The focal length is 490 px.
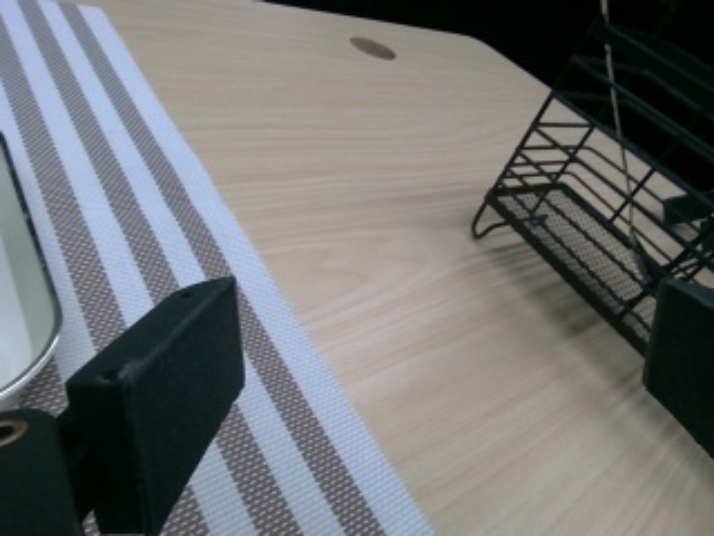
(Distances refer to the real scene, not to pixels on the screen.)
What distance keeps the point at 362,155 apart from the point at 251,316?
0.534 ft

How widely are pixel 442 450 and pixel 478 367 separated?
0.158 feet

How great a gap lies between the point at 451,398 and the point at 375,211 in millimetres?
123

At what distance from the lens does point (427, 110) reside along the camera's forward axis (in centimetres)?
41.5

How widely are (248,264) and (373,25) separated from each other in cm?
44.0

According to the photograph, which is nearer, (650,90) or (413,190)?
(413,190)

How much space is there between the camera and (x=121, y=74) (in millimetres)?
305

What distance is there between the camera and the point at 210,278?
20.8 cm

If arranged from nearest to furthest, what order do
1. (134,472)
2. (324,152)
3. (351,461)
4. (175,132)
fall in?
(134,472), (351,461), (175,132), (324,152)

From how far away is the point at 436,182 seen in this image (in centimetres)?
32.8

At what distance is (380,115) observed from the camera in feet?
1.244

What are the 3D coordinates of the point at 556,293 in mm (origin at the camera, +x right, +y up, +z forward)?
(118, -15, 275)

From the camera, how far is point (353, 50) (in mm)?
469

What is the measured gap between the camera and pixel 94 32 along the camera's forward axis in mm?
336

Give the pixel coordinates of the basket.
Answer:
(643,213)

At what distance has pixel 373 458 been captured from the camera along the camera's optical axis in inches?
6.61

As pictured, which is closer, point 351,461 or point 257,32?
point 351,461

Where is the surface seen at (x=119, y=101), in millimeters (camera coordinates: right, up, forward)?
(-132, 93, 283)
